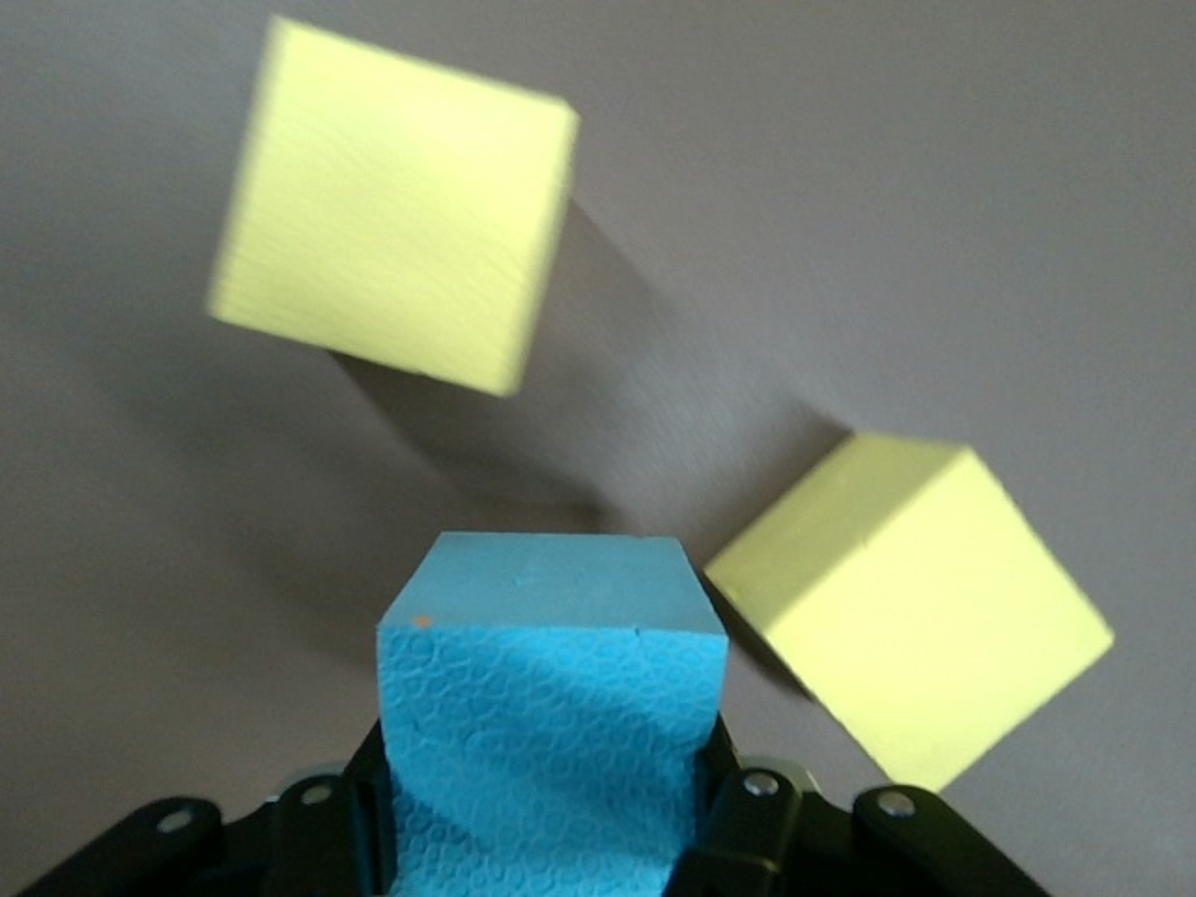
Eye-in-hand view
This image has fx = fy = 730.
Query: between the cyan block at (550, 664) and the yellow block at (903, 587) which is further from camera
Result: The yellow block.
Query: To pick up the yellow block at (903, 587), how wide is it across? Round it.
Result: Around 8cm.
